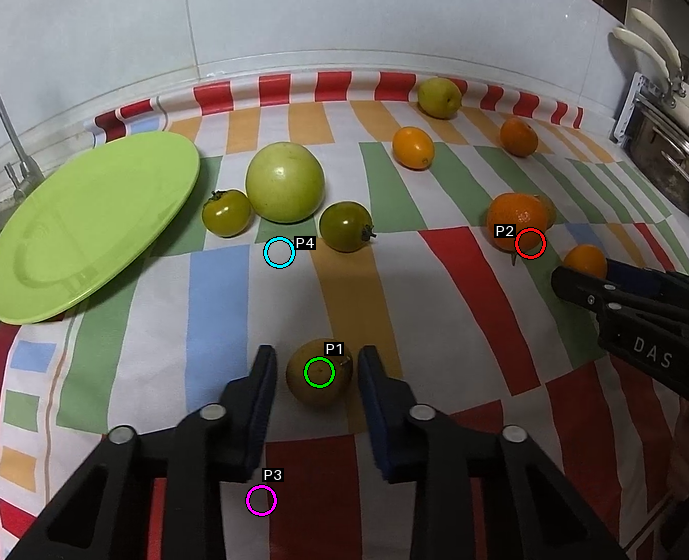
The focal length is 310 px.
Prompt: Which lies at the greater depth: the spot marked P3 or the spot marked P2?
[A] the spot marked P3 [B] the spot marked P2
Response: [B]

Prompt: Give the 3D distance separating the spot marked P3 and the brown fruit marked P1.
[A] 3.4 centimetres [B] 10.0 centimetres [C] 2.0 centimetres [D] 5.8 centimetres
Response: [D]

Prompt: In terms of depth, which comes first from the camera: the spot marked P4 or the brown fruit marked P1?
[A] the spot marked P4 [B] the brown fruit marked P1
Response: [B]

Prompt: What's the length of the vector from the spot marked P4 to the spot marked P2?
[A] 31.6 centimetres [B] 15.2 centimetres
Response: [B]

